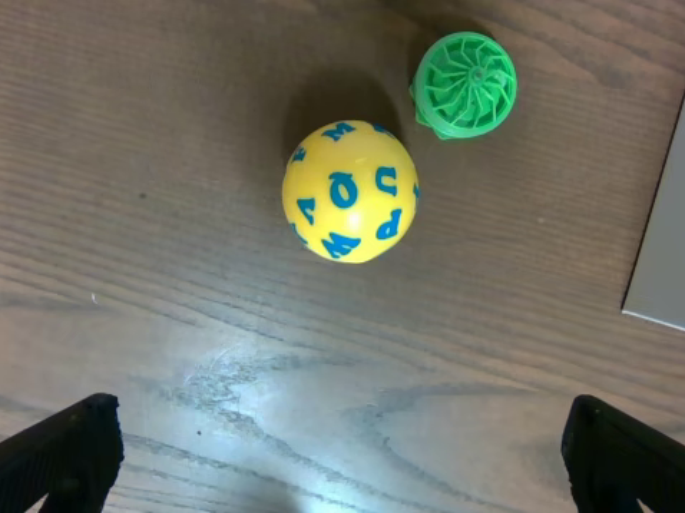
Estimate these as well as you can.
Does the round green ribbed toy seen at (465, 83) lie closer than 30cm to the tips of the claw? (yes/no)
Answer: Yes.
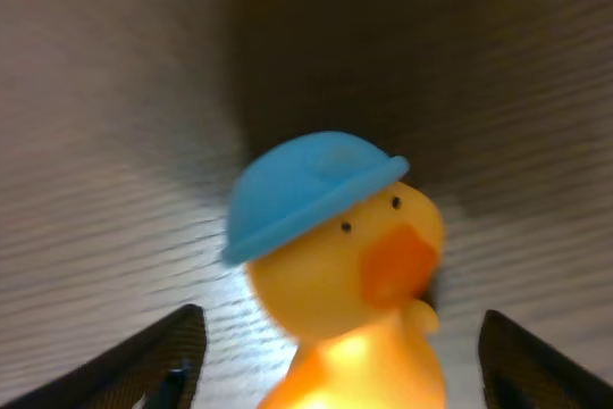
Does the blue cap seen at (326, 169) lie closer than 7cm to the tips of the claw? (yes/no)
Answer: Yes.
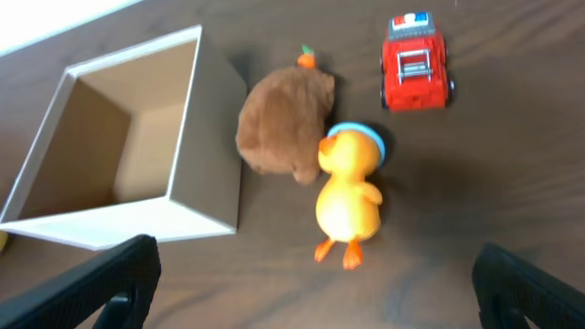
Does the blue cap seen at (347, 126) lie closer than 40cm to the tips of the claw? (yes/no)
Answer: Yes.
